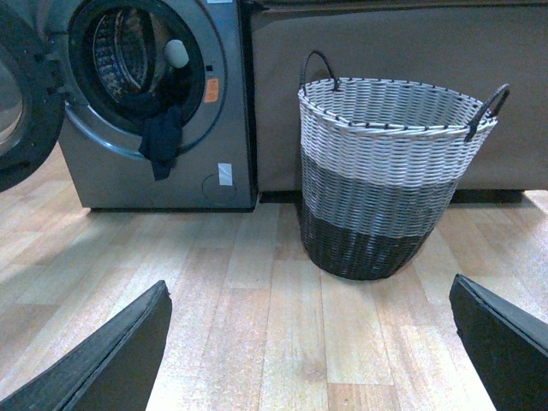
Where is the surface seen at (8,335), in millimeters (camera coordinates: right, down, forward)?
(-584, 276, 741)

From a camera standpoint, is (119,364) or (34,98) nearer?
(119,364)

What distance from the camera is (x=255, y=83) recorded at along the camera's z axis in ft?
3.067

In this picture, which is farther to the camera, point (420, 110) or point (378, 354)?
point (420, 110)

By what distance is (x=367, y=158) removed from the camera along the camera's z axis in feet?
2.248

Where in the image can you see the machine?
(112, 180)

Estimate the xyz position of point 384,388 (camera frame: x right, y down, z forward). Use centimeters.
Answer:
(20.6, 33.3, 63.1)

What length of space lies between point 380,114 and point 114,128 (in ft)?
2.552

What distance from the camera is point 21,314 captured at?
802 millimetres

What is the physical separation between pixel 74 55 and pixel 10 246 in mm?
604

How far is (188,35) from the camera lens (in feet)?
2.844

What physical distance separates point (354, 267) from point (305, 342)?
236 mm

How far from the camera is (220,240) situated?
3.407ft

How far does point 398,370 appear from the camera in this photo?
0.661 meters

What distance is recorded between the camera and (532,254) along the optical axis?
0.951m

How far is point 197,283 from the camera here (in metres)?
0.883

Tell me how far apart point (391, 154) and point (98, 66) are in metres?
0.832

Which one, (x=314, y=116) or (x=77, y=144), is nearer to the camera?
(x=314, y=116)
